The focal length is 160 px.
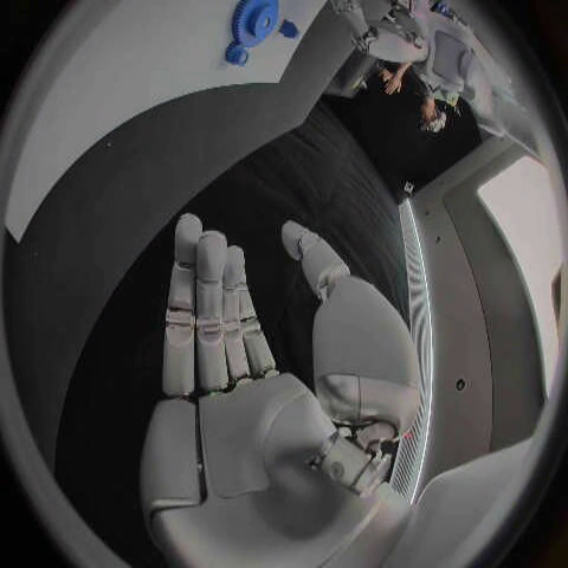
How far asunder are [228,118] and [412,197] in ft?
9.67

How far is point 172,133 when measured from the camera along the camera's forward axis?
12.9cm

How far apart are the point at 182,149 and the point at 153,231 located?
0.13 meters

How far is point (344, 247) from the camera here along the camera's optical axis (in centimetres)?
107.7

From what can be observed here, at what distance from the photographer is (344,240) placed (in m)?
1.10

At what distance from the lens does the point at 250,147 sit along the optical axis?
1.217 ft

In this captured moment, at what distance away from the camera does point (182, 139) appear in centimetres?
15.2

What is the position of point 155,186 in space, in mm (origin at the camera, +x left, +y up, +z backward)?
(168, 105, -163)

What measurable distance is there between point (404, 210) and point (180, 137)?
2861 mm

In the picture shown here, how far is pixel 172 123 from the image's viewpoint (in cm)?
11.9

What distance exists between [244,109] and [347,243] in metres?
1.05

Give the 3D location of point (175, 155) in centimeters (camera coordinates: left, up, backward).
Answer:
(13.9, 13.7, -16.2)

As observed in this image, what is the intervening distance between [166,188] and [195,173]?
0.07m

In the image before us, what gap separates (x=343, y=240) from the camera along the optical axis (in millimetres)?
1089

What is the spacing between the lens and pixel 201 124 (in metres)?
0.16

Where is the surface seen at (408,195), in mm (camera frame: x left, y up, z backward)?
(-2110, 1141, -1947)

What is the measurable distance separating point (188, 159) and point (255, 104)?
0.513 ft

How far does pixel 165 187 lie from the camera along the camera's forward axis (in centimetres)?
18.4
